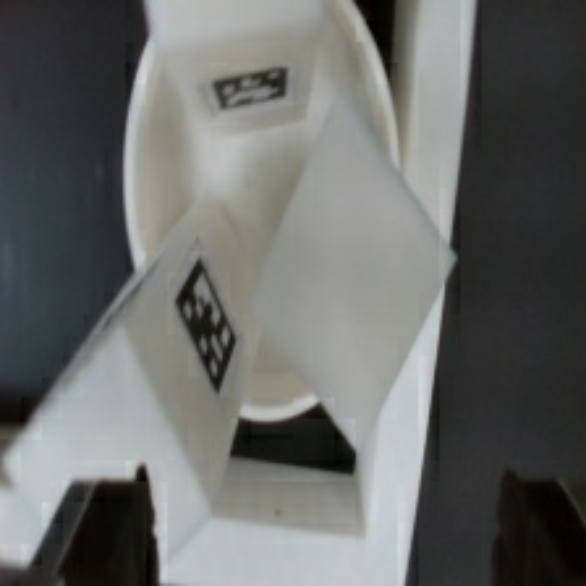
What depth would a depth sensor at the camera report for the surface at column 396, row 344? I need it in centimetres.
9 cm.
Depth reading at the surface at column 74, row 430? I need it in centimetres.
10 cm.
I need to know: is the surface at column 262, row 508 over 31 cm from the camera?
No.
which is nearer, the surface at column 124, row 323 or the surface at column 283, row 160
The surface at column 124, row 323.
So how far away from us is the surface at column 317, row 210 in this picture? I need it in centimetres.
9 cm.
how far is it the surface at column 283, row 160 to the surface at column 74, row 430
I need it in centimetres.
10 cm.
